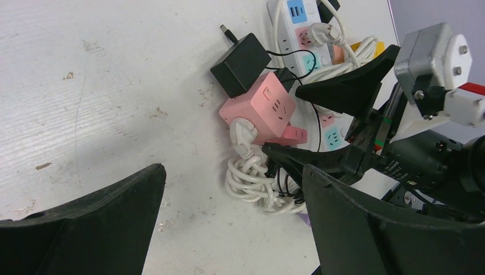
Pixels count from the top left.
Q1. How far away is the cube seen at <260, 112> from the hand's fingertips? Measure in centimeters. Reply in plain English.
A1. Distance from the claw tips to the cube seen at <260, 112> is estimated at 13.6 cm.

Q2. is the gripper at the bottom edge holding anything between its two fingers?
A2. no, nothing

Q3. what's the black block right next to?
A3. the pinkish-orange block

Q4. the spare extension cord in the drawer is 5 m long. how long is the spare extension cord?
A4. the spare extension cord is 5 m long.

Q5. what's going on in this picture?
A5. a black robot gripper is reaching over a light tabletop with a black block, a pinkish-orange block, bundled white cords and a white power strip, while another black robotic hand reaches in from the right.

